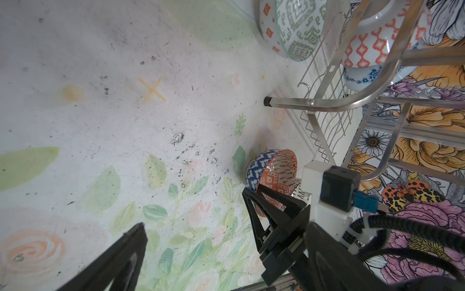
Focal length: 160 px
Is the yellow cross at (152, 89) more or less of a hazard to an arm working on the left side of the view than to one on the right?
more
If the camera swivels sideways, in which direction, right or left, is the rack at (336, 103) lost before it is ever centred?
left
